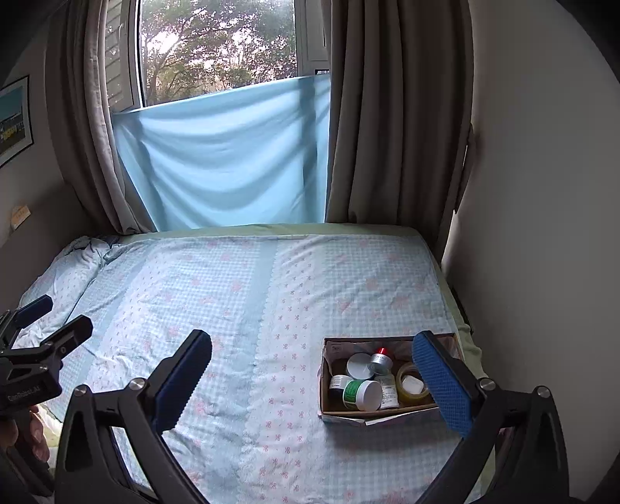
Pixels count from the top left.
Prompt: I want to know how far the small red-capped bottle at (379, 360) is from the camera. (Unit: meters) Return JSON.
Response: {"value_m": 0.452}

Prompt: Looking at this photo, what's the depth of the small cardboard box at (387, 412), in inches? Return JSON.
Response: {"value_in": 14.2}

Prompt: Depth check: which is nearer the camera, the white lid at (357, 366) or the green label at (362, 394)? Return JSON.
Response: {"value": "green label"}

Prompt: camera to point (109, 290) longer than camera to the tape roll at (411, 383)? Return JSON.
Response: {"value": true}

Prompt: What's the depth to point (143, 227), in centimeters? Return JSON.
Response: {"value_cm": 109.7}

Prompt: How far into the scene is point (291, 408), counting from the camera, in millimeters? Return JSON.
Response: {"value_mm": 466}

